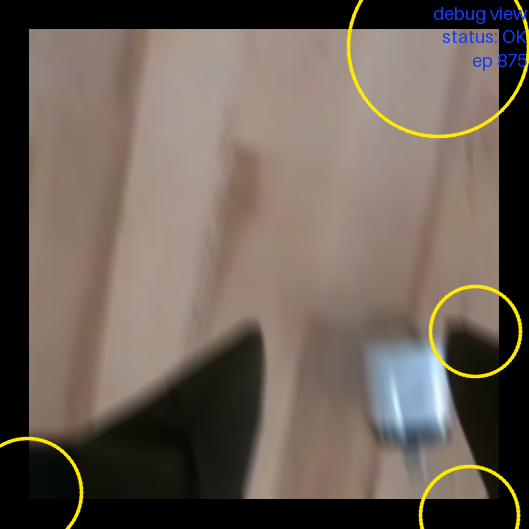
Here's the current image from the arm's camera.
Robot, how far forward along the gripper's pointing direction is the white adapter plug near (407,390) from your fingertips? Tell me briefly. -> The white adapter plug near (407,390): 0.038 meters.
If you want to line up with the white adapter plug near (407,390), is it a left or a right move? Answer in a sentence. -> I'd say right.
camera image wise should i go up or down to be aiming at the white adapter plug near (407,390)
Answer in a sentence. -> I'd say down.
